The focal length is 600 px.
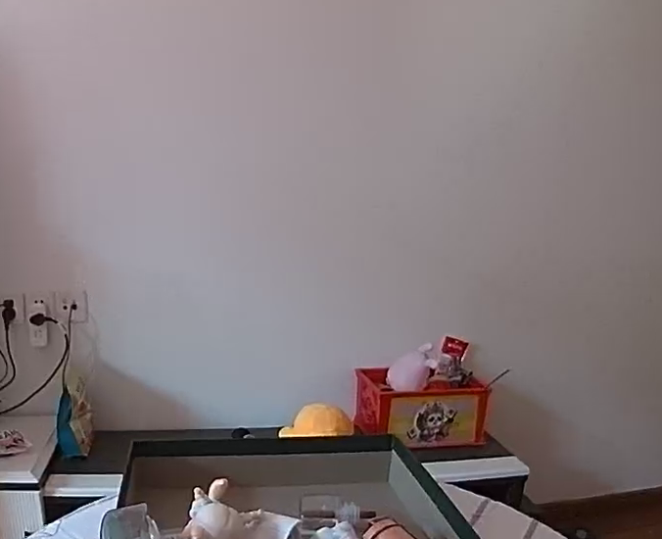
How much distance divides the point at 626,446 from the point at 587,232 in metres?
0.797

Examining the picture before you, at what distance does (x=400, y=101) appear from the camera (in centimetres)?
169.1

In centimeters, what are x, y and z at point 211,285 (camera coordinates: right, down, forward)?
(-31.7, 4.2, 158.0)

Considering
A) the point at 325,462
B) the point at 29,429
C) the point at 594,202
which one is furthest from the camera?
the point at 594,202

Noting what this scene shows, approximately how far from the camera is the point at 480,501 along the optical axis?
59.6cm

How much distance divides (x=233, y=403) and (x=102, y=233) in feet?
1.916

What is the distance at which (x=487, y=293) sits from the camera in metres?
1.795

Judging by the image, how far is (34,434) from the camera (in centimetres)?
133.2

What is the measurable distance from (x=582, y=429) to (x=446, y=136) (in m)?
1.075

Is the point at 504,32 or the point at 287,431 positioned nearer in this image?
the point at 287,431

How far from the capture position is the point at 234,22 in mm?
1561

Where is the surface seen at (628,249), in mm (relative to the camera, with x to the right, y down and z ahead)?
(1052, -114, 1938)

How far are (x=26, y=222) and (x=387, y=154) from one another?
0.999 metres

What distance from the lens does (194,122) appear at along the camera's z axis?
5.071ft

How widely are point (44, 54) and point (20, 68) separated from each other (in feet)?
0.249

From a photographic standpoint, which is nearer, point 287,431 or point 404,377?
point 287,431

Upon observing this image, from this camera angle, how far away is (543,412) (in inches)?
74.47

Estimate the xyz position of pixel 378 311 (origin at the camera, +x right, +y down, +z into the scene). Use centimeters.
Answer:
(13.5, 11.3, 170.7)

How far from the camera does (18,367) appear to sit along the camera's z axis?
1436 mm

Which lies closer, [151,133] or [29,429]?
[29,429]

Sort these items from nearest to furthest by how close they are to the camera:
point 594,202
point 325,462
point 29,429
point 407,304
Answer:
point 325,462
point 29,429
point 407,304
point 594,202

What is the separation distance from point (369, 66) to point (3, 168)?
3.420 ft

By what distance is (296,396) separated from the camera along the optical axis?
65.44 inches
